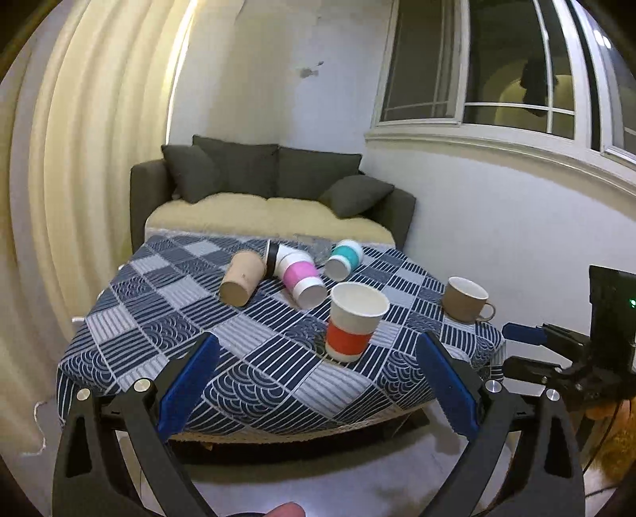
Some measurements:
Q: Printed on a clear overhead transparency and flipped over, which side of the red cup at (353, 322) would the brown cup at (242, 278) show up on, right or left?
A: right
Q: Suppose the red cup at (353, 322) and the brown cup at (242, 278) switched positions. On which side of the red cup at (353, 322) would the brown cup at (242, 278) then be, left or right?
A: right
